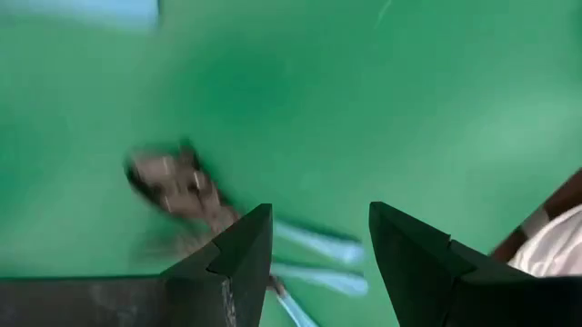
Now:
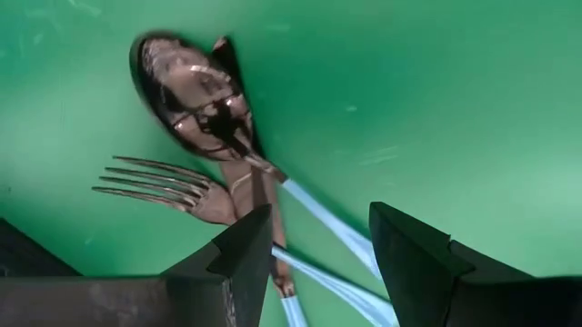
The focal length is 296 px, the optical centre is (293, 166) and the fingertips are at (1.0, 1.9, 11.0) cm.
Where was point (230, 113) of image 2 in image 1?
[198, 188]
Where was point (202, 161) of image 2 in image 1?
[192, 222]
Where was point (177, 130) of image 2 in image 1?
[167, 206]
